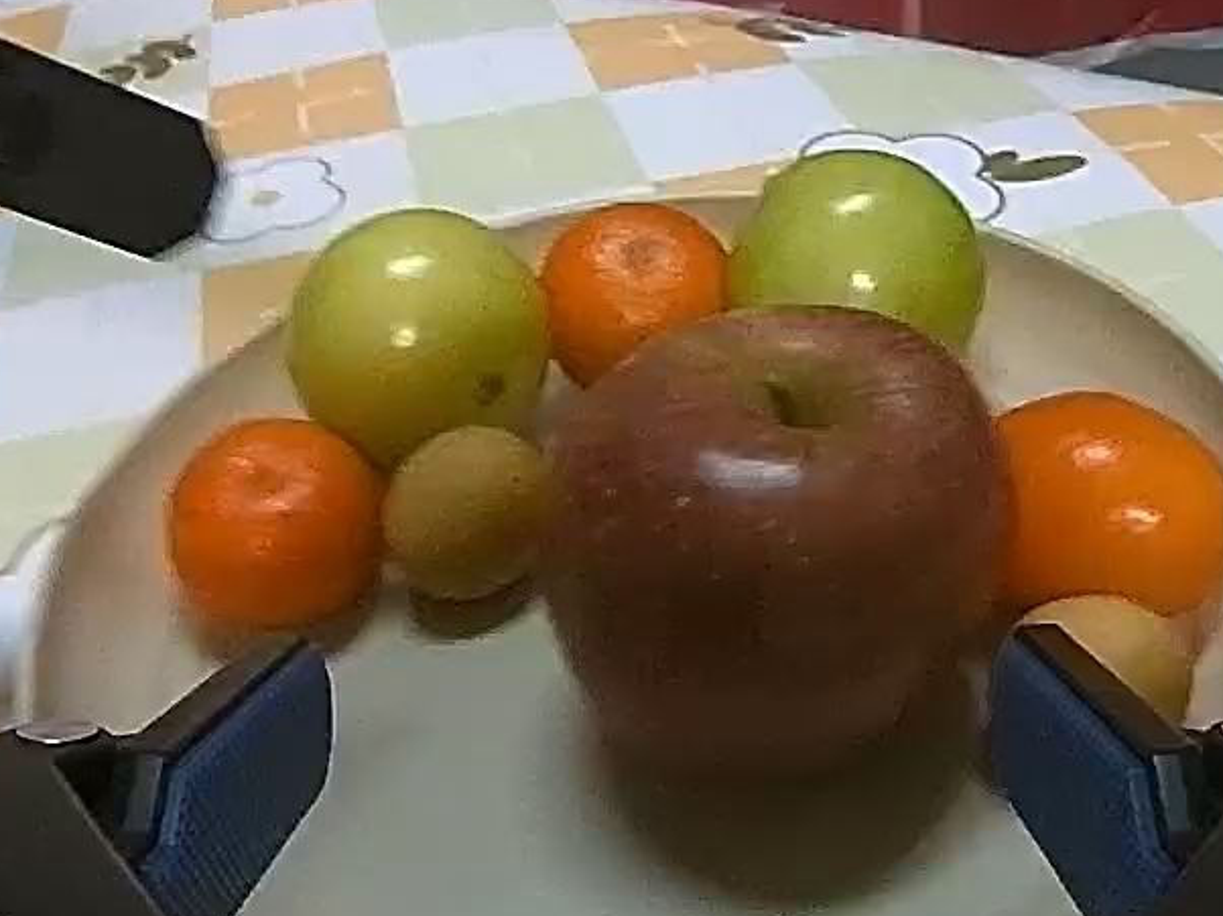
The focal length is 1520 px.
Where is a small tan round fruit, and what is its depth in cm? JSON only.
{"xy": [466, 508], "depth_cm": 23.8}
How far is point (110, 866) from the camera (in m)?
0.078
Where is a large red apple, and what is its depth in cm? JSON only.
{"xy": [783, 498], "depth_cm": 18.3}
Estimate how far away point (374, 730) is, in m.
0.228
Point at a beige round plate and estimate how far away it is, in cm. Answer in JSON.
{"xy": [478, 892], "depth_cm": 20.1}
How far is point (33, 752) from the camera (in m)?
0.094
